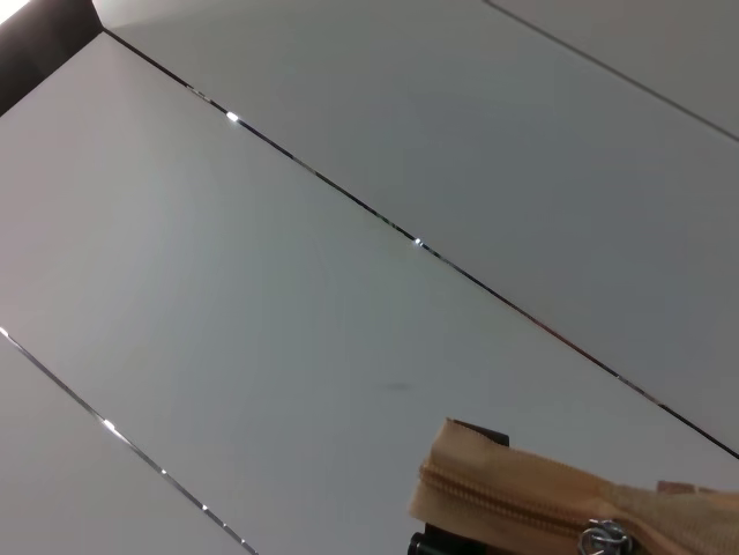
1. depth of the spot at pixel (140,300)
Approx. 859mm
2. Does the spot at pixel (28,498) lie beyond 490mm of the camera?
Yes
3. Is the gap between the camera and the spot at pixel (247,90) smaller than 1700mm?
Yes
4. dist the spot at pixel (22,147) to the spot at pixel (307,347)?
Approx. 484mm
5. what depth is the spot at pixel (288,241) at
Approx. 888mm
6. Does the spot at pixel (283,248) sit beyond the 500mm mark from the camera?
Yes
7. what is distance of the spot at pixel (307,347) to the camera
Approx. 833mm
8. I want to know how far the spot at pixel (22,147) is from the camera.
Approx. 948mm
